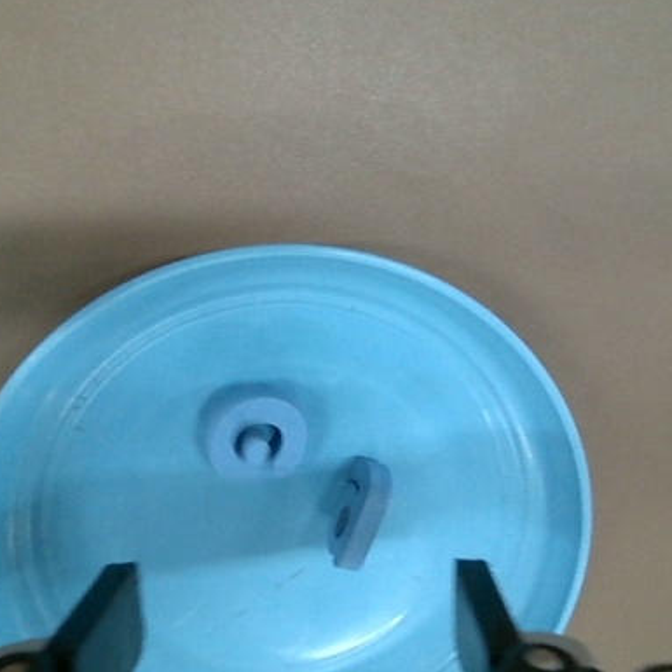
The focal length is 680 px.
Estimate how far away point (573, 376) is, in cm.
23.4
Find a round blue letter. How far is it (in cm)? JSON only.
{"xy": [252, 432], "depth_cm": 21.7}
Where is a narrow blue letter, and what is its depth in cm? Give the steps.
Location: (358, 514)
Endpoints: (347, 568), (372, 459)
Apparent span = √((372 - 347)² + (568 - 459)²) = 112 px
Real span ≈ 3.6 cm
Distance = focal length · real span / apparent span = 680 · 3.6 / 112 = 21.9 cm
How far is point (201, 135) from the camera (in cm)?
19.9
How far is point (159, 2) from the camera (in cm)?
18.8
